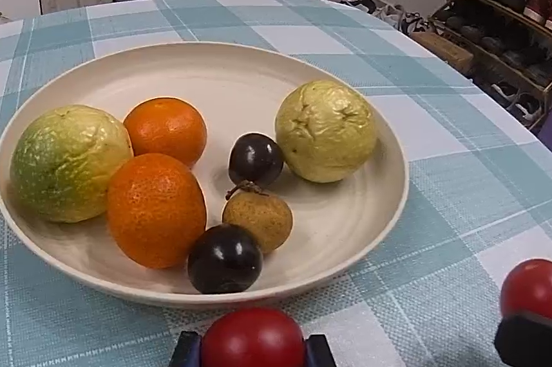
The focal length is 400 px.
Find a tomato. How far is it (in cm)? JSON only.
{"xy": [252, 360], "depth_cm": 10.6}
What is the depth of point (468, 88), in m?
0.330
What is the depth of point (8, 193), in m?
0.140
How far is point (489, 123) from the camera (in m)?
0.285
